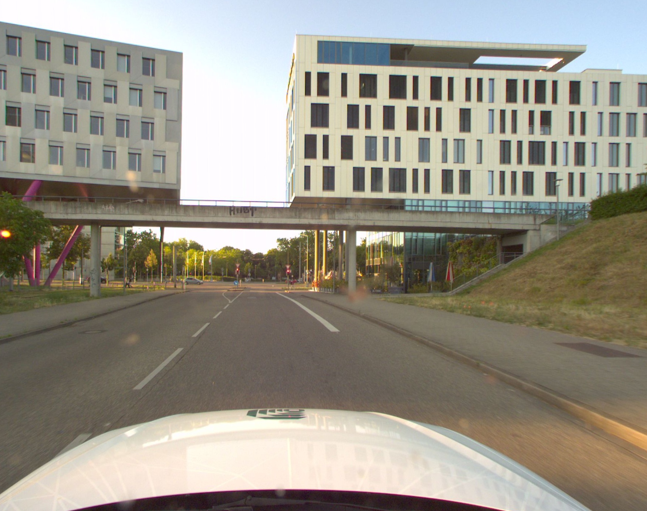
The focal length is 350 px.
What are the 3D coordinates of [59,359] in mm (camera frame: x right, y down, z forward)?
(-5031, 1946, 5949)

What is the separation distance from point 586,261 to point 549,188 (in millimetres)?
28793

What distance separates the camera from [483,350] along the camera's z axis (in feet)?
22.3

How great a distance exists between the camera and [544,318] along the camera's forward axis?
11.3 metres

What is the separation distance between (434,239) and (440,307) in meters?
36.1

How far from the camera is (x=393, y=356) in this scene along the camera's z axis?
6.75 m

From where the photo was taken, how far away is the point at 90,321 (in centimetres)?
1174

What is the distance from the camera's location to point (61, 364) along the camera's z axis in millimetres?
5537

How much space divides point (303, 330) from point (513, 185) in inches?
1631

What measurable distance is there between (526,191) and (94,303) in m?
45.1

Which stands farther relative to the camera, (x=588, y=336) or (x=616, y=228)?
(x=616, y=228)

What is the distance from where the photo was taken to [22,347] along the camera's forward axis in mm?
6979

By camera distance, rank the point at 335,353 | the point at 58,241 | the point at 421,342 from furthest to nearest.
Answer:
1. the point at 58,241
2. the point at 421,342
3. the point at 335,353

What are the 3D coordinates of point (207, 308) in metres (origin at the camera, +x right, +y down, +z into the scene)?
(-6.00, 2.67, 17.25)

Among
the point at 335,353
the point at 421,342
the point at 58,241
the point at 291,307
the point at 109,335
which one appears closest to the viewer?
the point at 335,353

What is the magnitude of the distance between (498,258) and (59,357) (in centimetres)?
3477

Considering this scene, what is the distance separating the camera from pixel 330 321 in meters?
11.8

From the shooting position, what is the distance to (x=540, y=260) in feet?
82.4

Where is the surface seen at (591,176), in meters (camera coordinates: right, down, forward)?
(29.67, -8.64, 45.83)

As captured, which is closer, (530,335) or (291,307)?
(530,335)

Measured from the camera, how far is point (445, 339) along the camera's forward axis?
7896mm

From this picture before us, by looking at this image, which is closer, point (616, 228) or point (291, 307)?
point (291, 307)

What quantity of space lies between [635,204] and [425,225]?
1216cm
